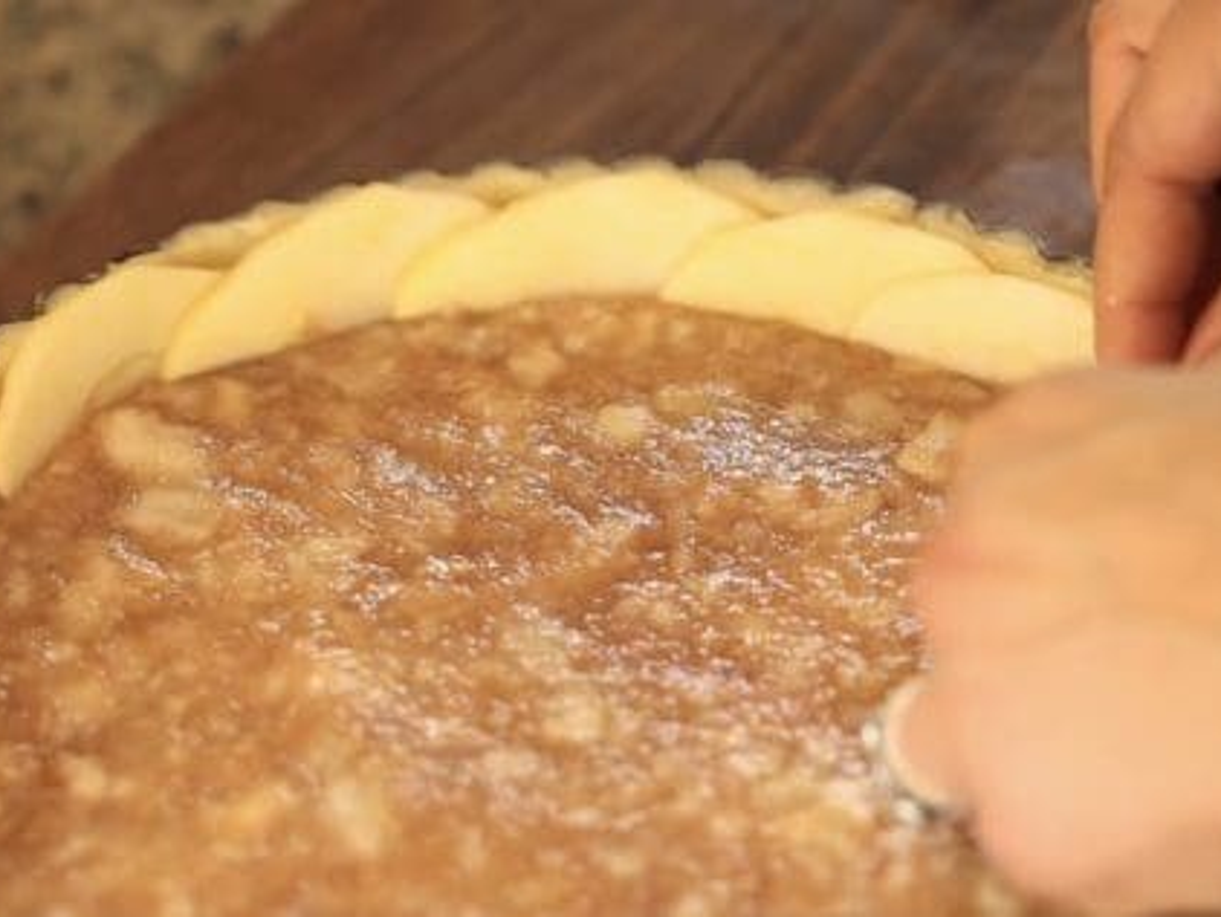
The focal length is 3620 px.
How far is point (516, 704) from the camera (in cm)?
51.5
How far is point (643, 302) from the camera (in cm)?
58.7
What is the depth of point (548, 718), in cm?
51.2
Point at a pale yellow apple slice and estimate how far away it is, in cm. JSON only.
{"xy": [571, 244], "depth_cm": 58.8}
